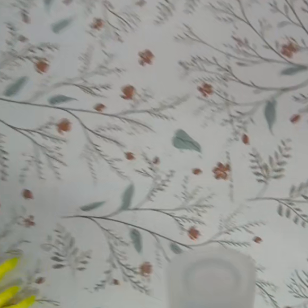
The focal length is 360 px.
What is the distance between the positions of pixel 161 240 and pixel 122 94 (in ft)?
0.49

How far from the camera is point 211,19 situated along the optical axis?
390mm

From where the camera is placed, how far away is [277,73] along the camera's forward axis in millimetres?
350

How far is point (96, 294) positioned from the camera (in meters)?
0.33

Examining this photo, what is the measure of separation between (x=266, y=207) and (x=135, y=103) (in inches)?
6.58

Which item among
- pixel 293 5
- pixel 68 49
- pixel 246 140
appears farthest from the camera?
pixel 68 49

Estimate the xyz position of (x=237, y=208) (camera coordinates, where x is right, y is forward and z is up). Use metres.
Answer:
(0.079, 0.319, -0.048)

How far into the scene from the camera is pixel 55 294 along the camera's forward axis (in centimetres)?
34.4

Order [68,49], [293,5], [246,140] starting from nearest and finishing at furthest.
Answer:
1. [246,140]
2. [293,5]
3. [68,49]

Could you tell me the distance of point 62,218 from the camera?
36.6 cm

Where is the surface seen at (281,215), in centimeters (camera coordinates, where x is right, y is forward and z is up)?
(11.7, 30.6, -5.2)

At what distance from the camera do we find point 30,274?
357 mm

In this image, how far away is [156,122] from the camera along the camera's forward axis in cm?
37.0

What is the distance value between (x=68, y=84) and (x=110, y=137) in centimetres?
7.8

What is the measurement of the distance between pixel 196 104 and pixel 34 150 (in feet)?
0.58

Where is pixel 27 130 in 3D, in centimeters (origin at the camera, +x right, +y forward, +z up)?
(-13.0, 41.0, 2.1)

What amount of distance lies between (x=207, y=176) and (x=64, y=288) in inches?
6.65

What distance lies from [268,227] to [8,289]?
25.0 cm

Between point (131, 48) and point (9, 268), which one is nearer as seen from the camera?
point (9, 268)

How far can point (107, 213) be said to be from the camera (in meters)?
0.35

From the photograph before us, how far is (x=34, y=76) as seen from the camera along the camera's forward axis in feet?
1.41
